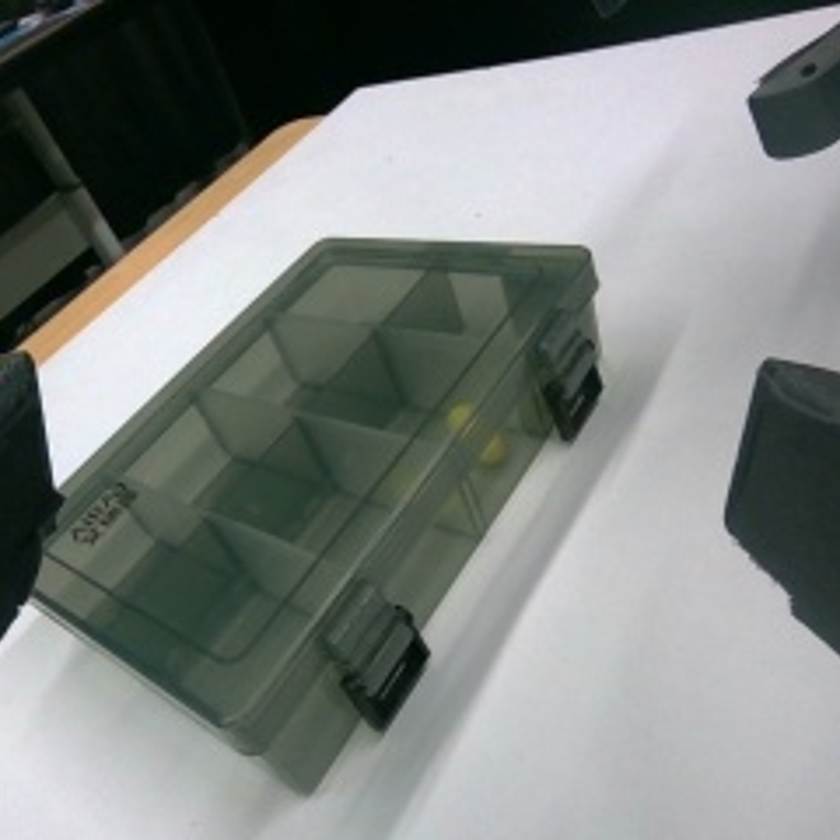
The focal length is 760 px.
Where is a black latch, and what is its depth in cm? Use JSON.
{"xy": [376, 642], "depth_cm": 19.9}
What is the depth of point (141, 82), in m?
2.02
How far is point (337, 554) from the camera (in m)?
0.20
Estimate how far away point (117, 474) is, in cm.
27.7
